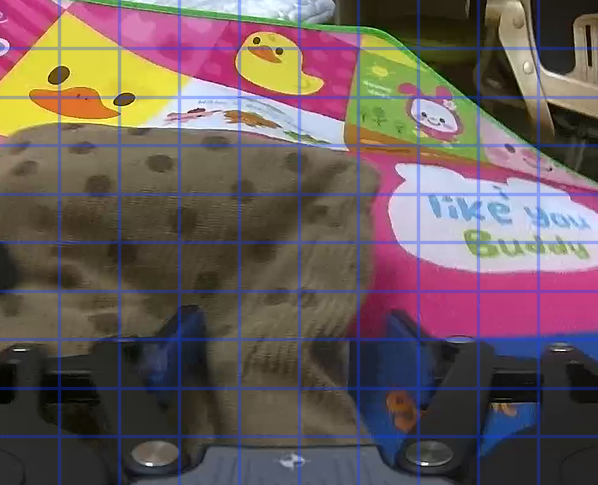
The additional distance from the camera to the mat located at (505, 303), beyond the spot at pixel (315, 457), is 14.1 cm.
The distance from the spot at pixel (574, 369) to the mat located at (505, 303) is 12.6 cm.
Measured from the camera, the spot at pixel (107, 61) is 49.5 cm away.
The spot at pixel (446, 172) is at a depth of 29.4 cm.
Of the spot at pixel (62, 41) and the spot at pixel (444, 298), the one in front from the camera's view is the spot at pixel (444, 298).
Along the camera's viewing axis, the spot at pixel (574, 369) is 8.1 cm out.
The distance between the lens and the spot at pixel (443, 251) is 22.8 cm.
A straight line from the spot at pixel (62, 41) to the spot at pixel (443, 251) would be 49.5 cm long.
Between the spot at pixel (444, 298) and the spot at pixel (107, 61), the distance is 48.1 cm.
